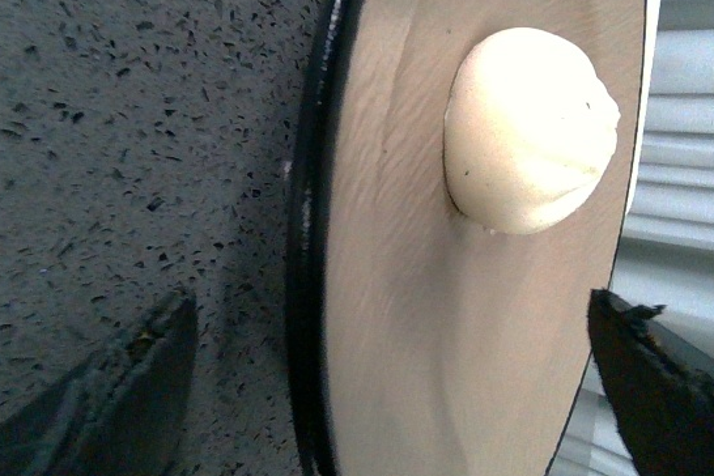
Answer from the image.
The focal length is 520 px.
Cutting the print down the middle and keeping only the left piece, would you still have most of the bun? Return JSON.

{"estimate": "no"}

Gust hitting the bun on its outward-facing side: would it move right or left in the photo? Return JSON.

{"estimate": "left"}

